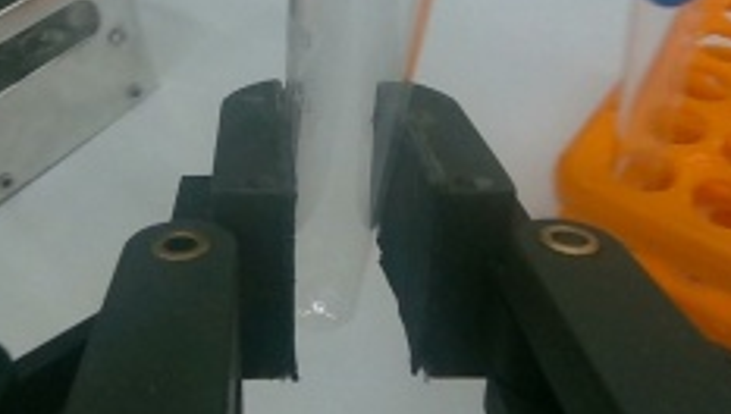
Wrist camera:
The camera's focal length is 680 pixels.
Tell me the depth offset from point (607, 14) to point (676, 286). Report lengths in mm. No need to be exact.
-124
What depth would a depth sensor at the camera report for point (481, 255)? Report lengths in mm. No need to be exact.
82
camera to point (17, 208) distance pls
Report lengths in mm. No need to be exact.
268
